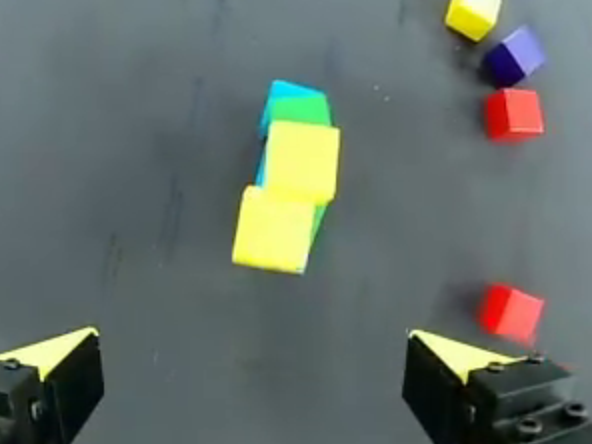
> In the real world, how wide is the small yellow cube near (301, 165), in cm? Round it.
3 cm
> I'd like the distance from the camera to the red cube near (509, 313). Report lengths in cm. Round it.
22 cm
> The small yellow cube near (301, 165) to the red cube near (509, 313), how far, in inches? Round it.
7 in
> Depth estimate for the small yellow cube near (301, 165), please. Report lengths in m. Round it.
0.18 m
